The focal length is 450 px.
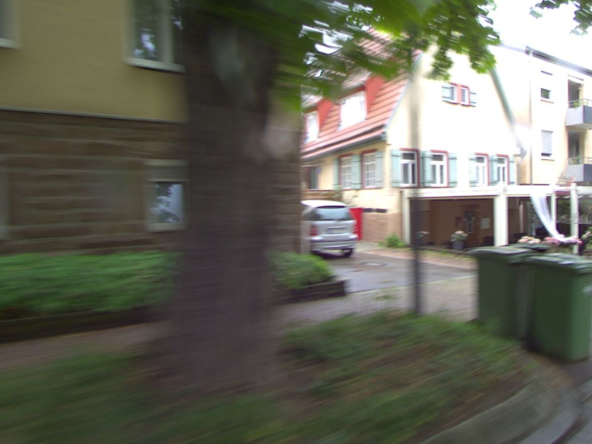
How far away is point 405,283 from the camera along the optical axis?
345 inches

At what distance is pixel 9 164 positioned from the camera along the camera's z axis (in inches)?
272

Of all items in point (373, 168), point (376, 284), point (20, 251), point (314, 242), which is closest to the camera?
point (20, 251)

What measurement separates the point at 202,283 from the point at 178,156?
105 inches

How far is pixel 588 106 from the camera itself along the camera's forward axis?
69.1 feet

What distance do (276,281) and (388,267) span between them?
4520 millimetres

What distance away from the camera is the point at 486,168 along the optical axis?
60.5 ft

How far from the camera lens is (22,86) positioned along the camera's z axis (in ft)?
22.8

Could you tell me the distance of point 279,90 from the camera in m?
2.96

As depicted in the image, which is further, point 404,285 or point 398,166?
point 398,166

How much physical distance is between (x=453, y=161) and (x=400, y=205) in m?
3.18

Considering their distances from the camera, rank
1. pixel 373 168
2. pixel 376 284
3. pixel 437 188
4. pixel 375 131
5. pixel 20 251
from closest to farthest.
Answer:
1. pixel 20 251
2. pixel 376 284
3. pixel 437 188
4. pixel 375 131
5. pixel 373 168

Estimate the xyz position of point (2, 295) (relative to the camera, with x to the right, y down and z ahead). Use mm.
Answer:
(-3122, 755, 5170)

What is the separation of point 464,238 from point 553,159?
8.84 metres

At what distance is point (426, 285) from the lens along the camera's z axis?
8716mm

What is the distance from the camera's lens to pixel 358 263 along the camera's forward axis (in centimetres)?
1125

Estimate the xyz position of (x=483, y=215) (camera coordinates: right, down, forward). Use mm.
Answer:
(7679, -234, 17579)

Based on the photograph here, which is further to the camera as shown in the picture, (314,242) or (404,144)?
(404,144)

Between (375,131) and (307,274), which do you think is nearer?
(307,274)

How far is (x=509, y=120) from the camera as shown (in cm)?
1917

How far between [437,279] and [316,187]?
11.5m

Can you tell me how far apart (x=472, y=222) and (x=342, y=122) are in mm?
6716

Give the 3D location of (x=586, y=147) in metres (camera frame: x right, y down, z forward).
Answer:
(16.05, -3.96, 23.20)
